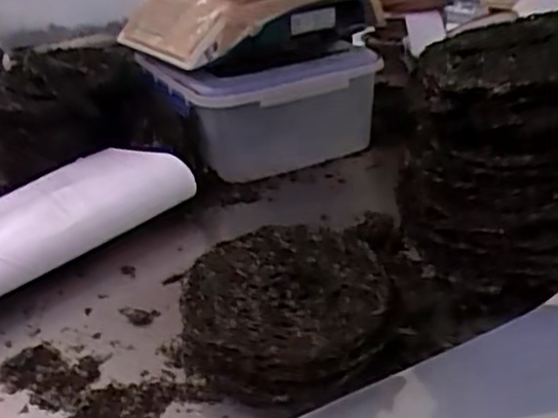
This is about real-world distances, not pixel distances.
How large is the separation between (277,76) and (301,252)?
1.027ft

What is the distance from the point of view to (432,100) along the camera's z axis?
2.088 feet

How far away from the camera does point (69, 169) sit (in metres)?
1.02

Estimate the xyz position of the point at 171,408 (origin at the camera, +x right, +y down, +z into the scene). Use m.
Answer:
(-0.093, 0.173, 0.578)

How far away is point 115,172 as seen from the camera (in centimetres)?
99.5

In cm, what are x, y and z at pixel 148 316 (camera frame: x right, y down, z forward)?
(-13.8, 11.3, 70.4)

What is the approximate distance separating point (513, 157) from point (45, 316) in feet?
1.66

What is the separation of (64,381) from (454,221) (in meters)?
0.41

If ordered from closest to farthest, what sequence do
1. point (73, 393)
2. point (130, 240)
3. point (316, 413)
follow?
1. point (316, 413)
2. point (73, 393)
3. point (130, 240)

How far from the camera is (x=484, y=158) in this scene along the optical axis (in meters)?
0.62

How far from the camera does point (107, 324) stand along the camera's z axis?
70.6 centimetres

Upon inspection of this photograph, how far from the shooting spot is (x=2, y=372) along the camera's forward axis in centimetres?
64.5

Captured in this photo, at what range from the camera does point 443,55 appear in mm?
658

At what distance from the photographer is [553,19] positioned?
0.69 metres

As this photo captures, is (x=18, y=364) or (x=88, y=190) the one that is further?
(x=88, y=190)

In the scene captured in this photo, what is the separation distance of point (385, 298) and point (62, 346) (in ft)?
1.10

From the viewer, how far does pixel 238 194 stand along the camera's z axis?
958mm

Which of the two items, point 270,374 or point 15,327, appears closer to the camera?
point 270,374

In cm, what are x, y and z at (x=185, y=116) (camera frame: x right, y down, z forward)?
(-14.4, -14.3, 102.8)

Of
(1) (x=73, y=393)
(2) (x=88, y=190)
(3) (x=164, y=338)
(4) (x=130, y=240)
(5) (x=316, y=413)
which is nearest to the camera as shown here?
(5) (x=316, y=413)

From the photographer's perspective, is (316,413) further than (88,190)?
No

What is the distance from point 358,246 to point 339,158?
379 millimetres

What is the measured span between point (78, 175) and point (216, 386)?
0.54 metres
